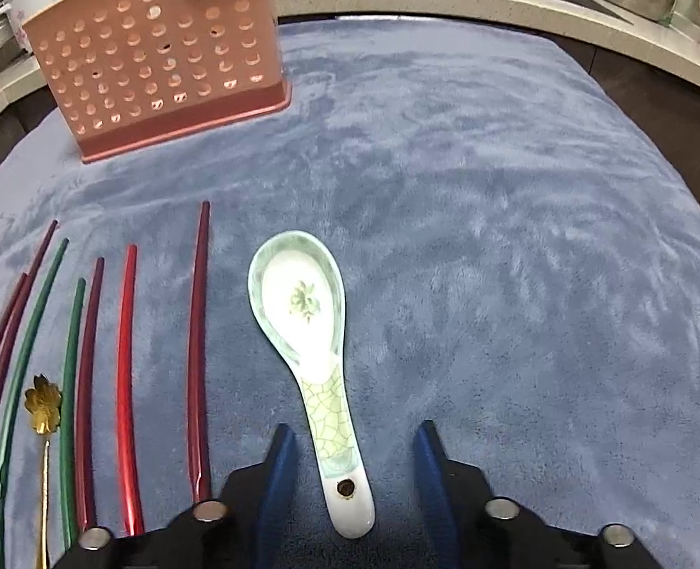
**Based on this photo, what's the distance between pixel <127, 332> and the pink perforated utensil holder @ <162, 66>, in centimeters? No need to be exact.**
roughly 19 cm

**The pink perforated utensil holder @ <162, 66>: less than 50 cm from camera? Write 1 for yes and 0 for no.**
1

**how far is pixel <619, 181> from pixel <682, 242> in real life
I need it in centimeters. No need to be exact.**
roughly 6 cm

